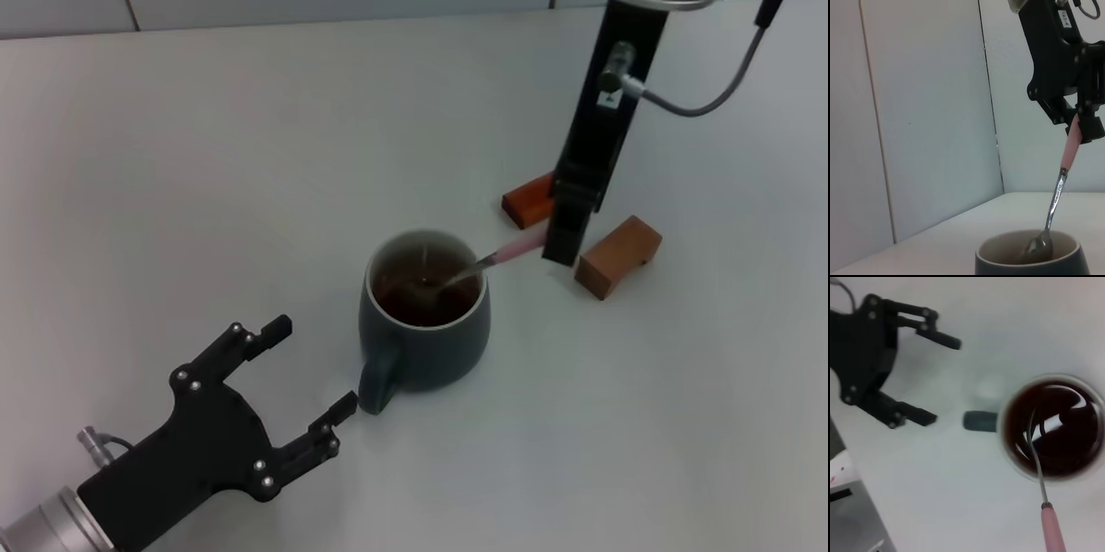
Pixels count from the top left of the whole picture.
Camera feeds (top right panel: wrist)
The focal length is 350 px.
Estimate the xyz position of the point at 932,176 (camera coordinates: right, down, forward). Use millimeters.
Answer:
(-72, 80, 717)

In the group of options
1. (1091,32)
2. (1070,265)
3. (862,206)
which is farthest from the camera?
(1091,32)

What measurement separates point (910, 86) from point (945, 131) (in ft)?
0.430

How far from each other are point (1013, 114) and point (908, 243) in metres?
0.428

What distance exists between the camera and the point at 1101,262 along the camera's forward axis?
0.419m

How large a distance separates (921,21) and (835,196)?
40.1cm

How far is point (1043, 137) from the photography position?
845 millimetres

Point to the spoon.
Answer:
(1058, 194)

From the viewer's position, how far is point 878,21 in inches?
25.43

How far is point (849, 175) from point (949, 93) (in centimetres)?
30.9

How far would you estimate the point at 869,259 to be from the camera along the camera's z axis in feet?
1.850

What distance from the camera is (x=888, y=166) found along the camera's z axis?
0.631m

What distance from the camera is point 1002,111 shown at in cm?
91.0

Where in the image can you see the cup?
(1030, 260)

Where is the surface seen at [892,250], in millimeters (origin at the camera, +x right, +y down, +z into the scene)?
(-126, 190, 591)

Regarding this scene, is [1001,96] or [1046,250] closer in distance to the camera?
[1046,250]

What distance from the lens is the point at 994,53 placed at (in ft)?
2.966

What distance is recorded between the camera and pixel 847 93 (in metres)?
0.581

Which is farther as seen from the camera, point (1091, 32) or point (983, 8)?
point (983, 8)
